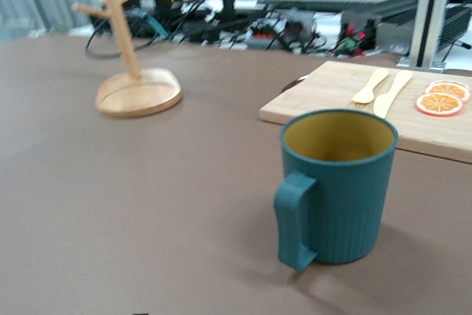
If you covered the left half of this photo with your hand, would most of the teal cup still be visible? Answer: Yes.
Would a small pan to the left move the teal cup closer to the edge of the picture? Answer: Yes.
